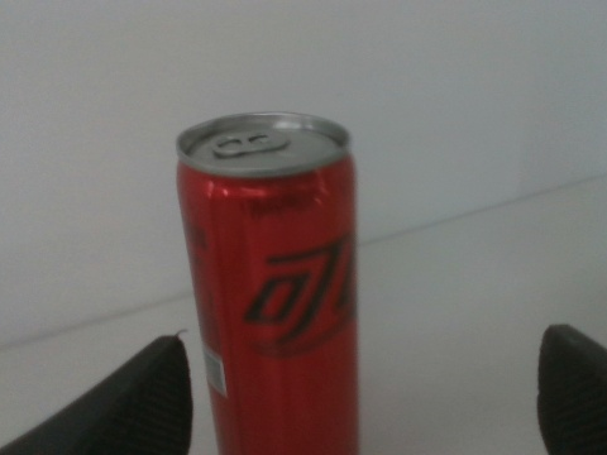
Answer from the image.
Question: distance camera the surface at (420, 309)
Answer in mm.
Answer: 359 mm

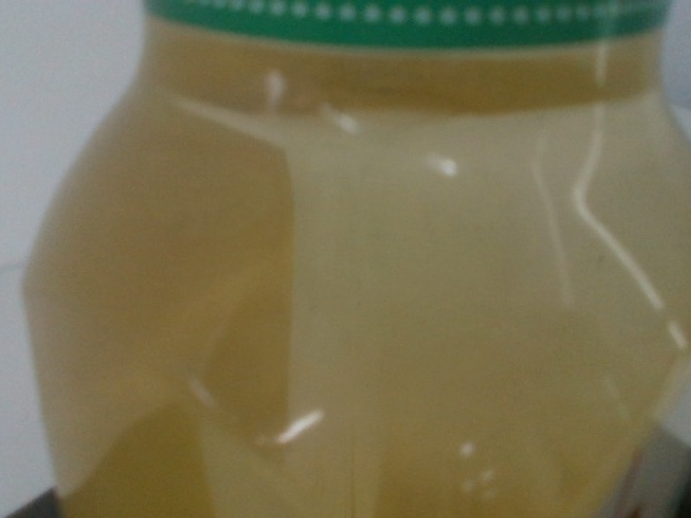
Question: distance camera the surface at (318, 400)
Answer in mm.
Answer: 253 mm

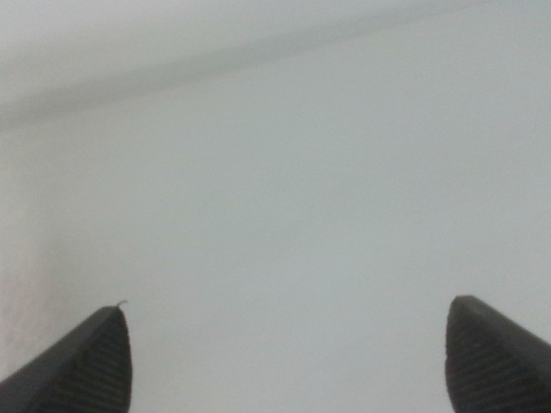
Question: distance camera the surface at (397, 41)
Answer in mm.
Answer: 491 mm

